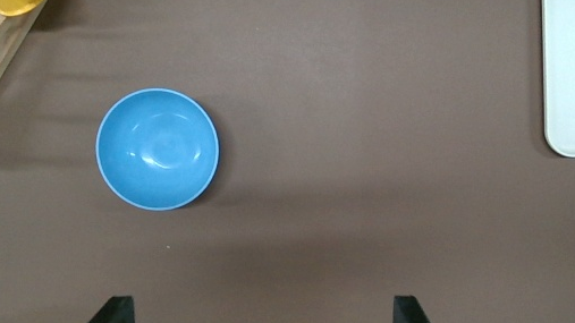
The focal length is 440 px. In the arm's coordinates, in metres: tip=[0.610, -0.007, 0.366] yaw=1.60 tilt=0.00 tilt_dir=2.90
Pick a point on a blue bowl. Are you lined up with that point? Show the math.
Blue bowl: at (157, 145)
Going straight down, the gripper lands at: (284, 165)
Gap right in the picture ≈ -0.149 m
Gap up in the picture ≈ 0.028 m
Picture right, in the arm's axes = (cos(yaw), sin(yaw)) = (cos(1.60), sin(1.60)) = (-0.029, 1.000)
Picture up, in the arm's axes = (-sin(yaw), cos(yaw)) = (-1.000, -0.029)
Move = gap right × picture right + gap up × picture up = -0.149 × (-0.029, 1.000) + 0.028 × (-1.000, -0.029) = (-0.024, -0.150) m
Target = tip + move = (0.610, -0.007) + (-0.024, -0.150) = (0.586, -0.157) m
Distance to move = √((-0.024)² + (-0.150)²) = 0.152 m
Lined up (within 0.02 m)? 0.152 ≥ 0.02, so no
